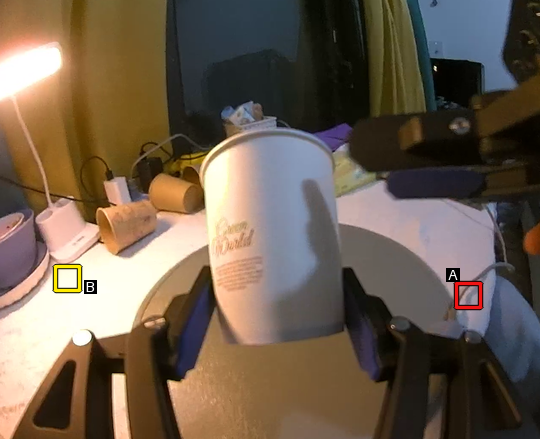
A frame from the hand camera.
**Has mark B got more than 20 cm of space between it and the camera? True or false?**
true

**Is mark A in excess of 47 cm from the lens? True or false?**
false

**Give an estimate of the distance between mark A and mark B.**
They're about 51 cm apart.

